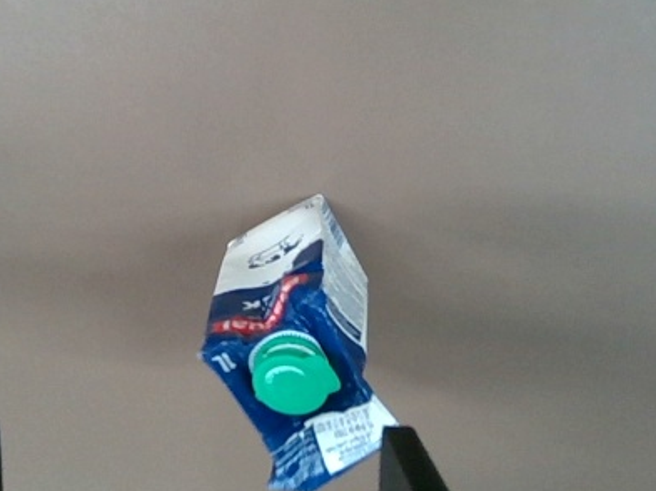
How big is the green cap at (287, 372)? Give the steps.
Physical span ≈ 3.4 cm
Edges: (268, 338), (311, 412)
Span in pixels = √((311 - 268)² + (412 - 338)²) = 86 px
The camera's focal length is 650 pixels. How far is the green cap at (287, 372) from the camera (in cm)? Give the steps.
Distance from the camera = focal length · physical span / span in pixels = 650 · 3.4 / 86 = 25.7 cm
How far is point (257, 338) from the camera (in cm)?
27.4
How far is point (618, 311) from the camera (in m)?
0.44
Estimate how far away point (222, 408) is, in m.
0.49
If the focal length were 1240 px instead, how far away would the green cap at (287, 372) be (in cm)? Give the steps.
Distance from the camera = focal length · physical span / span in pixels = 1240 · 3.4 / 86 = 49.0 cm
